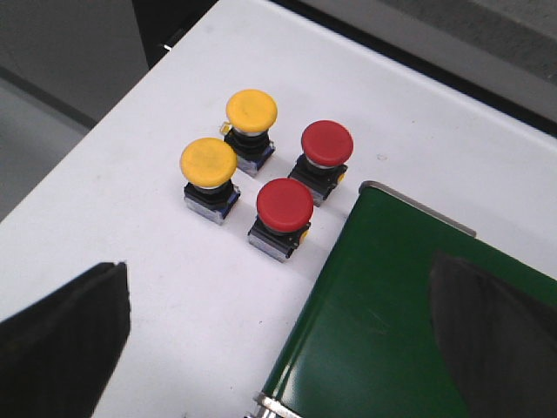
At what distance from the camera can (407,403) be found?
0.240 metres

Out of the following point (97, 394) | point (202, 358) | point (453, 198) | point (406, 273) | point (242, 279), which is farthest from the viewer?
point (453, 198)

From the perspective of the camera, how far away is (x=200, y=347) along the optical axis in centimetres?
30.6

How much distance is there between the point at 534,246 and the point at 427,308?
163 millimetres

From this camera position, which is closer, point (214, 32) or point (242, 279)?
point (242, 279)

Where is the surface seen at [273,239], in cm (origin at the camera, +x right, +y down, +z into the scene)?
(-0.4, 3.6, 30.9)

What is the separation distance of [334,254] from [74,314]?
0.218 metres

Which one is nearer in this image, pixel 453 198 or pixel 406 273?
pixel 406 273

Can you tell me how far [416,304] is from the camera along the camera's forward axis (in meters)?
0.265

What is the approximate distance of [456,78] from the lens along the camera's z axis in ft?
1.441

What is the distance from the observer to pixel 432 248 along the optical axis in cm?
28.2

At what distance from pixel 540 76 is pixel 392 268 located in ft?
0.800

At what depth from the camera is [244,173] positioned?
1.213 ft

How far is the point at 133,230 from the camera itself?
33.8 cm

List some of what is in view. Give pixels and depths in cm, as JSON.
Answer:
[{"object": "green belt", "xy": [392, 322], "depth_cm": 25.9}]

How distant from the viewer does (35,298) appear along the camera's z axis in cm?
30.9

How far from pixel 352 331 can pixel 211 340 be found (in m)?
0.109

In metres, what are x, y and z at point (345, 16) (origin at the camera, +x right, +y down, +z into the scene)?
(0.068, -0.180, 0.446)
